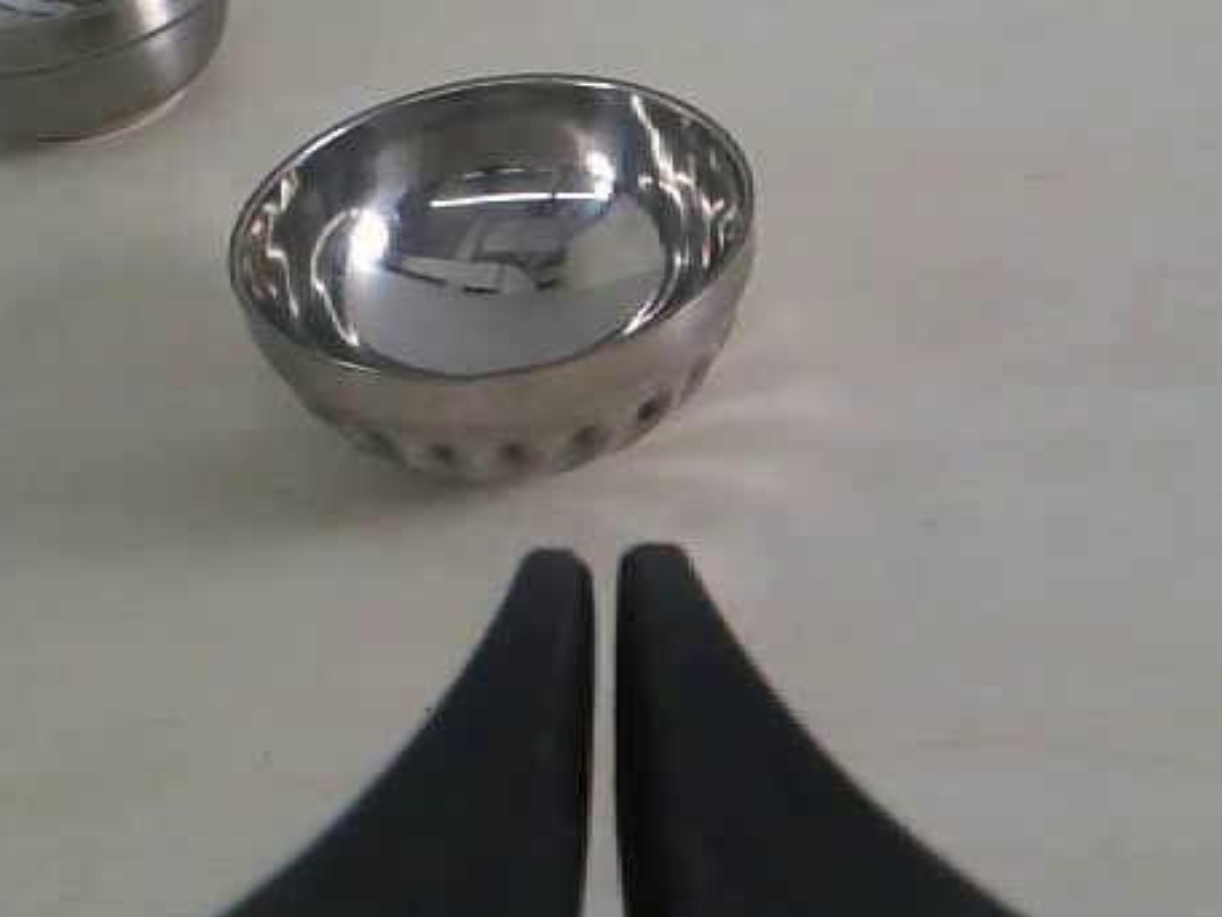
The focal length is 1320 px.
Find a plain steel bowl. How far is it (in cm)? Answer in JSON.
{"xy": [489, 274], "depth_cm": 36.4}
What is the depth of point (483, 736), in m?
0.084
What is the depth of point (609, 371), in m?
0.303
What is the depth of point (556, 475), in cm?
33.2
